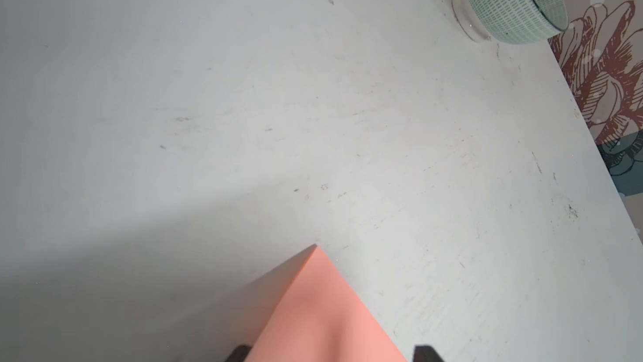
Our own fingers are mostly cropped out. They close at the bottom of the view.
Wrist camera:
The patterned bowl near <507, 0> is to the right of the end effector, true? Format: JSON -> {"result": true}
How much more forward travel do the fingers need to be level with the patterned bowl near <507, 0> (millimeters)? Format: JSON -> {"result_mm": 199}
